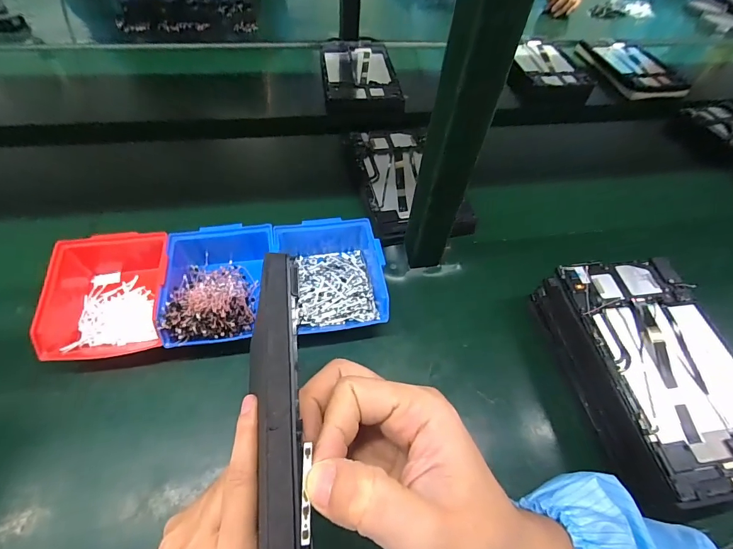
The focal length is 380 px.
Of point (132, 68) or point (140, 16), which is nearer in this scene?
point (140, 16)

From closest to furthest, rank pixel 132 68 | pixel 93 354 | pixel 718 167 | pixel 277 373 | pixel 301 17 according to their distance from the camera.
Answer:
1. pixel 277 373
2. pixel 93 354
3. pixel 718 167
4. pixel 132 68
5. pixel 301 17

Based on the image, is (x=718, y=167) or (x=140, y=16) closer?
(x=718, y=167)

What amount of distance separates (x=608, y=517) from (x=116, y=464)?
0.414 m

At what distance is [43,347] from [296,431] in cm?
36.4

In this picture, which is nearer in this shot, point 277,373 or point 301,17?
point 277,373

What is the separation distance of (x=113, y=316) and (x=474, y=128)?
449mm

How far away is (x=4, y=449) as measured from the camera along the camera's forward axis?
1.227 ft

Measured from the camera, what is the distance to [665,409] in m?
0.355

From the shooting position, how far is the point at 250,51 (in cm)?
102.1

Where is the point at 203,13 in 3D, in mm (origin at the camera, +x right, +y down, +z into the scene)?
(-395, -633, 912)

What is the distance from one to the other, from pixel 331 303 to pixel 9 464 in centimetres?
35.1

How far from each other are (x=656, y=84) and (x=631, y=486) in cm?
91.3

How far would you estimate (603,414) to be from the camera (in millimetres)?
389

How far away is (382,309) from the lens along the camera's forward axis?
17.05 inches

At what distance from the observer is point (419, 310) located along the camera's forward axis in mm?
482

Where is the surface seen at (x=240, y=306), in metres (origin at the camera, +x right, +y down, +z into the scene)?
(-0.152, 0.039, 0.452)

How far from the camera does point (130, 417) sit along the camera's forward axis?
39.3 centimetres

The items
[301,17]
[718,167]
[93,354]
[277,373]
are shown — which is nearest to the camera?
[277,373]

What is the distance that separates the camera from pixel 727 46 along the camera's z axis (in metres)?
1.402

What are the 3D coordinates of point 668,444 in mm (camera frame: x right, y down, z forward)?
(267, 151, 332)

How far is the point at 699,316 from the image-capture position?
42.1 cm

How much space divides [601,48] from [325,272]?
0.975 metres
